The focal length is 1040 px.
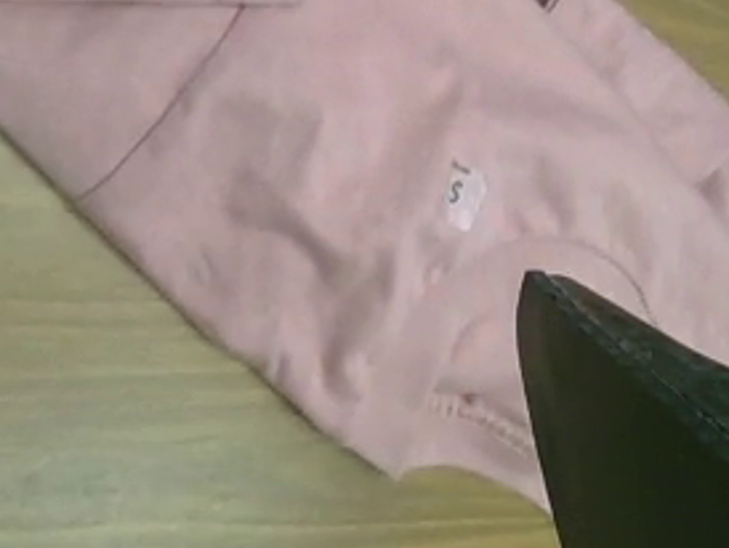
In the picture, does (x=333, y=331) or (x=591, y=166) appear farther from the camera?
(x=591, y=166)

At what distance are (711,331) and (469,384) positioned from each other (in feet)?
0.391

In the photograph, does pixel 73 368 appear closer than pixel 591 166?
Yes

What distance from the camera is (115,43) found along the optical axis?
287 mm

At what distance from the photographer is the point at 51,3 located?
0.280m

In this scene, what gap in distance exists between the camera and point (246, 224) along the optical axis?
317 millimetres

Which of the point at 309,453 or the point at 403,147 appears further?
the point at 309,453

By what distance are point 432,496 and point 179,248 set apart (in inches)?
5.66

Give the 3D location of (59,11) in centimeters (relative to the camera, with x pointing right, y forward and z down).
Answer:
(-8.6, 28.2, -7.3)

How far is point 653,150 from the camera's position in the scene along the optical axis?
39.5 centimetres

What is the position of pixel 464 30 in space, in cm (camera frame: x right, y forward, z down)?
(3.2, 33.5, -7.9)

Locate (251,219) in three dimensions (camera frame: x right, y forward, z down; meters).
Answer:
(-0.035, 0.316, -0.017)

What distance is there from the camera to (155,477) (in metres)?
0.324

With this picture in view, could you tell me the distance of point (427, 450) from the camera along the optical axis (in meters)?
0.382

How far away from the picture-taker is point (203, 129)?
29.9 cm

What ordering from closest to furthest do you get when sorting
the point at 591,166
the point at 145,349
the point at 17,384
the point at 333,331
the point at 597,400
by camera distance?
the point at 597,400 → the point at 17,384 → the point at 145,349 → the point at 333,331 → the point at 591,166

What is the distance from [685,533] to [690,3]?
39.3 centimetres

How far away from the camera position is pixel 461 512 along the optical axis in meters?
0.401

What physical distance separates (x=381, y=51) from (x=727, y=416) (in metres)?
0.238

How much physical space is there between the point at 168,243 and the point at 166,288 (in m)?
0.014

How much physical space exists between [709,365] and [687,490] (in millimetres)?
18

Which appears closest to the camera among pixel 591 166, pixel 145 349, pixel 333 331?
pixel 145 349

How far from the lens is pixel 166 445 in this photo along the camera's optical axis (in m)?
0.324
